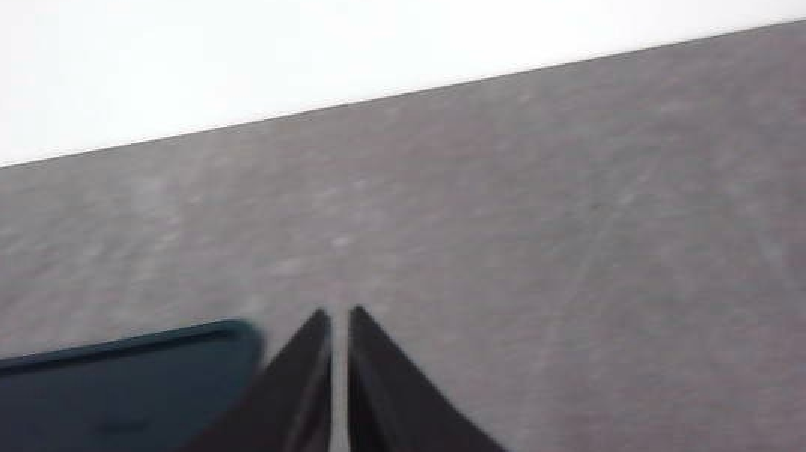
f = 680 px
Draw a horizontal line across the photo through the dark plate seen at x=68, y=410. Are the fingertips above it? yes
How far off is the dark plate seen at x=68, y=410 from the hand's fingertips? about 346 millimetres
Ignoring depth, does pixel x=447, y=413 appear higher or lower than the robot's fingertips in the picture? lower
